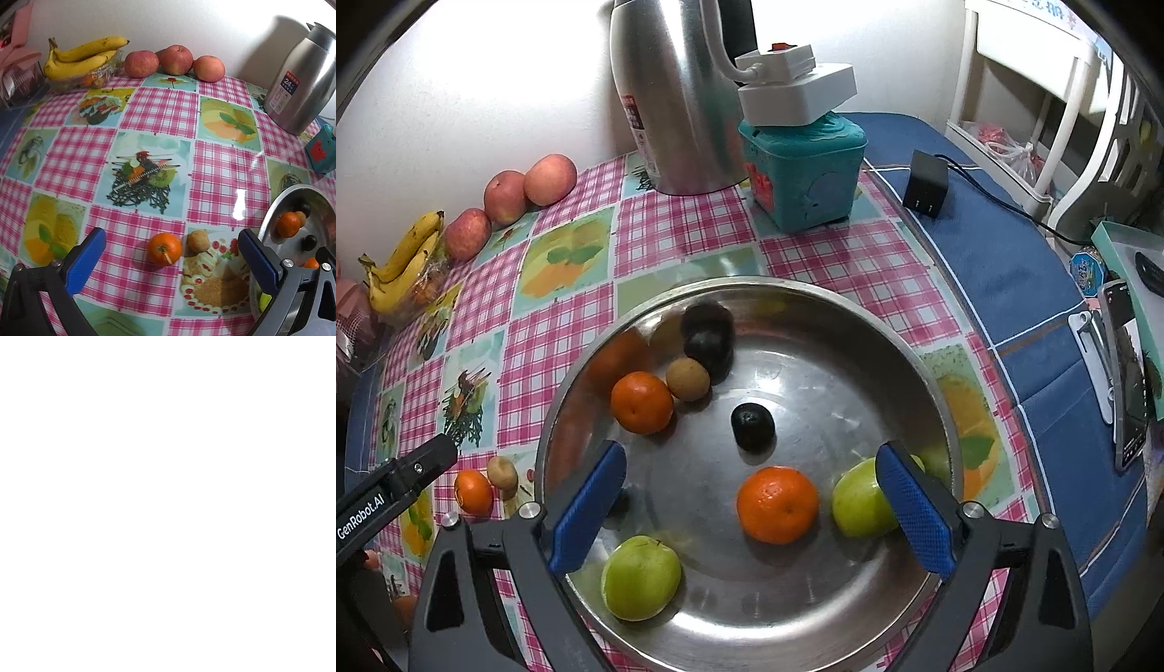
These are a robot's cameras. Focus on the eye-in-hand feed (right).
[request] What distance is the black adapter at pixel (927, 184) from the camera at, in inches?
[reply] 8.6 inches
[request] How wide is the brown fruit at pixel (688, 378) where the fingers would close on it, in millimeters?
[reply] 24 millimeters
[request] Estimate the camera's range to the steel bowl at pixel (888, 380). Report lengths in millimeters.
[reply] 166 millimeters
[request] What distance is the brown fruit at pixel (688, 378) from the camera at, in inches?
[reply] 7.0 inches
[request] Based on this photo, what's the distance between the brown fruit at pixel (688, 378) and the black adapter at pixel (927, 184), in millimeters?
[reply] 256 millimeters
